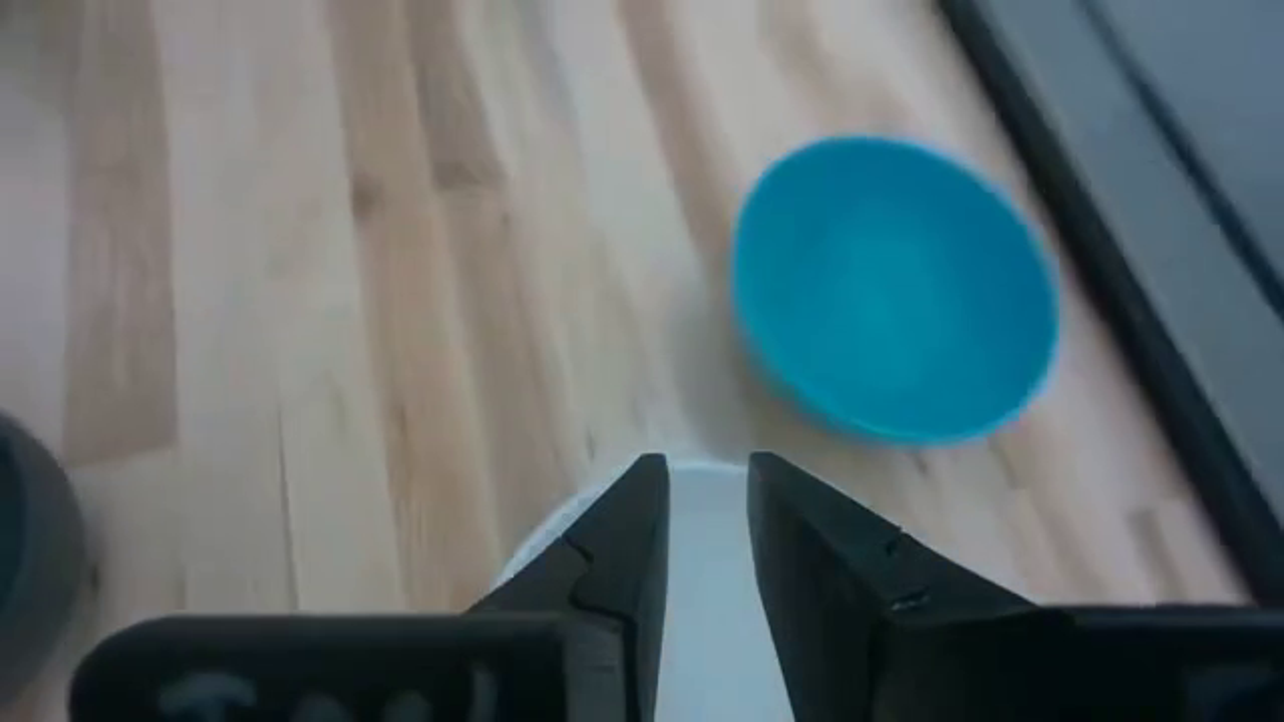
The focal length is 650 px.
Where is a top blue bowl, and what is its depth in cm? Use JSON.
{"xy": [893, 289], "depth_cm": 33.8}
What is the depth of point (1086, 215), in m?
0.387
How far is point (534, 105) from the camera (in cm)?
38.3
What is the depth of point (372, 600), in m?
0.280
